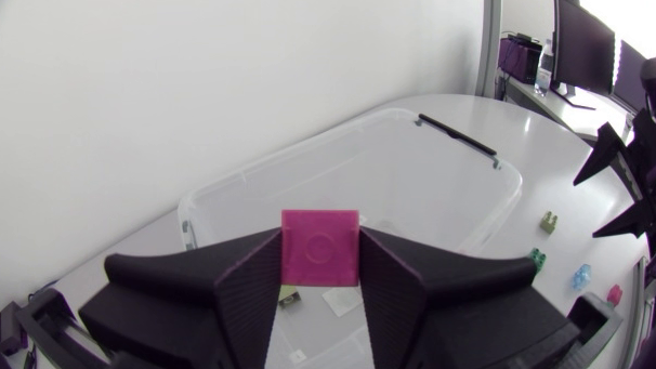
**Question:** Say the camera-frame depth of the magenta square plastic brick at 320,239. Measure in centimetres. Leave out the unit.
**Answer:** 9.4

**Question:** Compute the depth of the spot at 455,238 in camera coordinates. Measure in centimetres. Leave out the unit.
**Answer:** 29.4

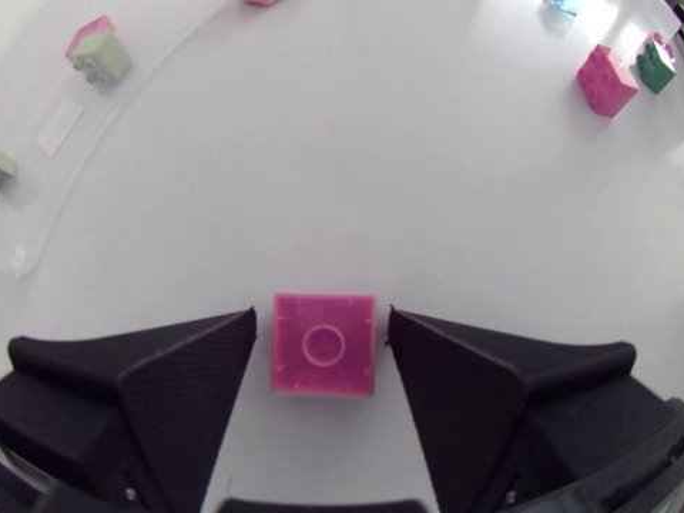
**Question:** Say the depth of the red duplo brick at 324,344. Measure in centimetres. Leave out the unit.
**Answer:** 9.7

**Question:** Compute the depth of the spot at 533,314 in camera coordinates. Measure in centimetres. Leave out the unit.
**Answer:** 11.6

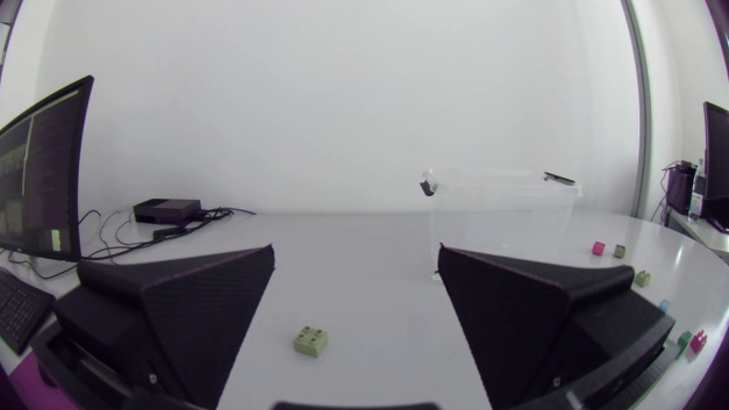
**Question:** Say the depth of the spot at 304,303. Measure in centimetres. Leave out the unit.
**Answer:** 38.0

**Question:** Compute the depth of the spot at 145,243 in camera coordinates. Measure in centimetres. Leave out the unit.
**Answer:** 49.8

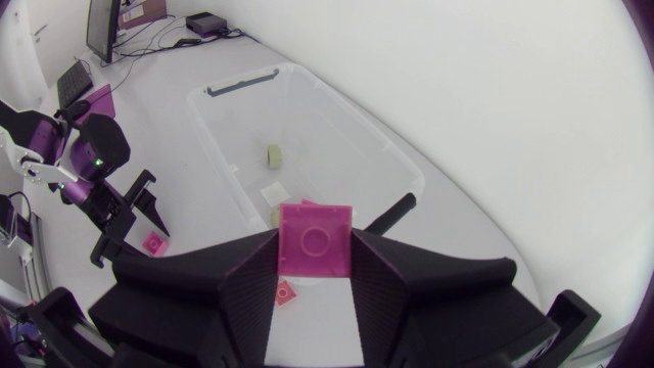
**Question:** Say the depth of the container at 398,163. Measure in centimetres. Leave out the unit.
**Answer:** 26.9

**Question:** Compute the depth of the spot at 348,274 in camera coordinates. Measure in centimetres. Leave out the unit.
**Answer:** 9.4

